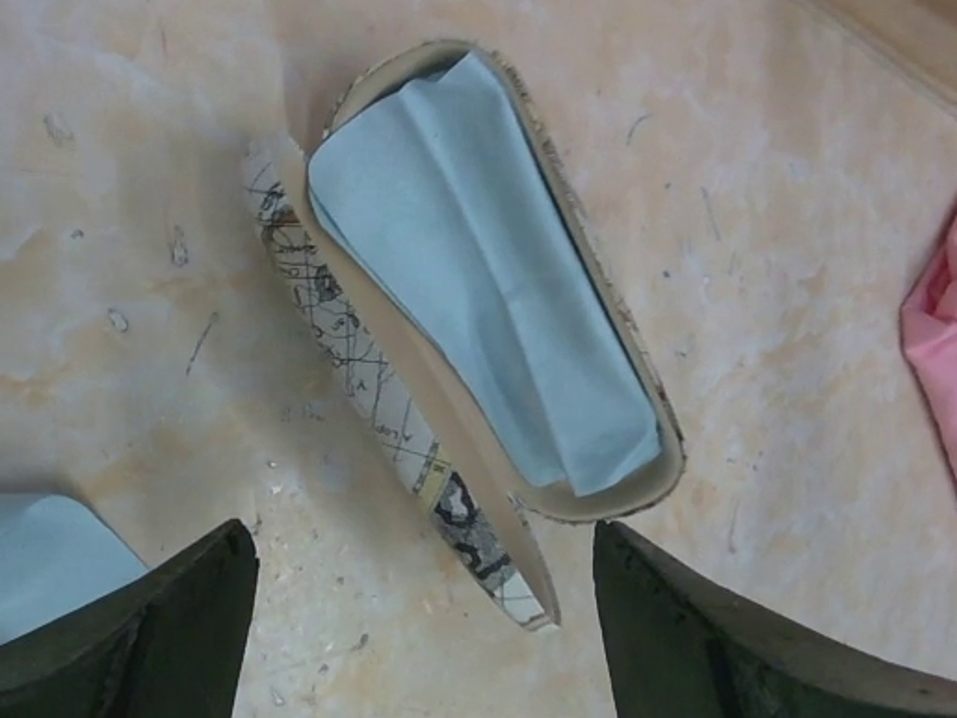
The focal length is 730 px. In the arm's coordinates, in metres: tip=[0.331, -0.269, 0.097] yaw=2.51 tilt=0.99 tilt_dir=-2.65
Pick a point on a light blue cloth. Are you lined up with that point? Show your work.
Light blue cloth: pixel (430, 186)
Where the gripper would land if lowered straight down: (283, 509)
Error right in the picture ≈ 0.034 m
Error up in the picture ≈ 0.093 m
Picture right, in the arm's axes = (cos(yaw), sin(yaw)) = (cos(2.51), sin(2.51)) = (-0.807, 0.590)
Picture up, in the arm's axes = (-sin(yaw), cos(yaw)) = (-0.590, -0.807)
Move = error right × picture right + error up × picture up = 0.034 × (-0.807, 0.590) + 0.093 × (-0.590, -0.807) = (-0.082, -0.055) m
New position = tip + move = (0.331, -0.269) + (-0.082, -0.055) = (0.249, -0.324) m
Distance to move = √((-0.082)² + (-0.055)²) = 0.099 m
Lined up (within 0.02 m)? 0.099 ≥ 0.02, so no
